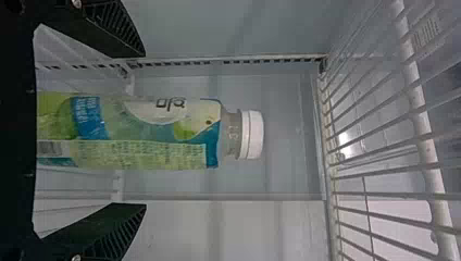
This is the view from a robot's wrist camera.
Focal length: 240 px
Q1. Which side of the bottle at pixel [104, 133], left or right in the camera view, faces away from the white cap at pixel [251, 116]?
A1. Left

Q2. If this shot were printed on clear film and looked at from the back, would the bottle at pixel [104, 133] appear on the right or left of the white cap at pixel [251, 116]?
A2. Right

